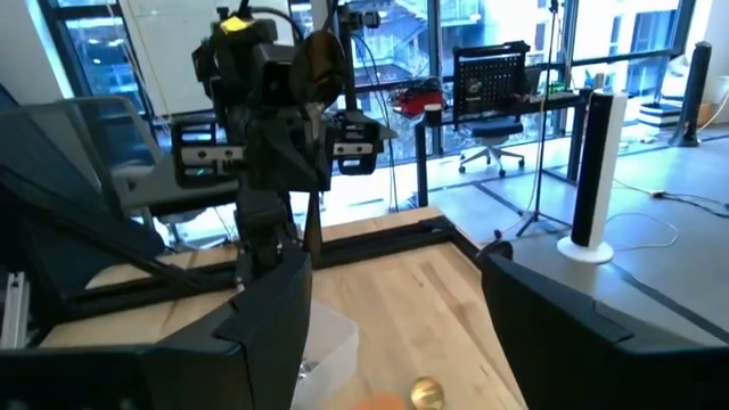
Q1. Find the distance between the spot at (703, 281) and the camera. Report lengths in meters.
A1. Estimated at 1.88 m.

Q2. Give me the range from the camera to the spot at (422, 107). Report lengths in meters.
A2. Close to 2.51 m.

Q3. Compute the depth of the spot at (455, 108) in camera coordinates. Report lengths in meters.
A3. That's 2.30 m.

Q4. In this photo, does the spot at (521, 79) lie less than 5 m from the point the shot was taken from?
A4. yes

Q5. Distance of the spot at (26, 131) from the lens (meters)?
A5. Roughly 1.61 m from the viewpoint.

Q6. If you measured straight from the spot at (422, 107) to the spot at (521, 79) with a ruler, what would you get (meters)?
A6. That's roughly 0.65 m.

